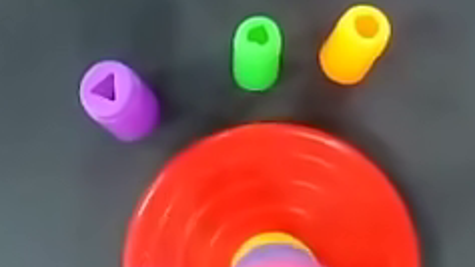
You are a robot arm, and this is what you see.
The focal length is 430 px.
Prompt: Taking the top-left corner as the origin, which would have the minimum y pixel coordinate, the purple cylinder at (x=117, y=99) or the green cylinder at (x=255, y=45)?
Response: the green cylinder

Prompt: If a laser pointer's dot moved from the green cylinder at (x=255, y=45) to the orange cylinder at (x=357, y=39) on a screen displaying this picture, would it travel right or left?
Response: right

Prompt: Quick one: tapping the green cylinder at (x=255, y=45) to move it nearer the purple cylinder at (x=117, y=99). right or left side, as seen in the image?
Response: right

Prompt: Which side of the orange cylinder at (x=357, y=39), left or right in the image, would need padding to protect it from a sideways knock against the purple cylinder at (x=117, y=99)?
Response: left

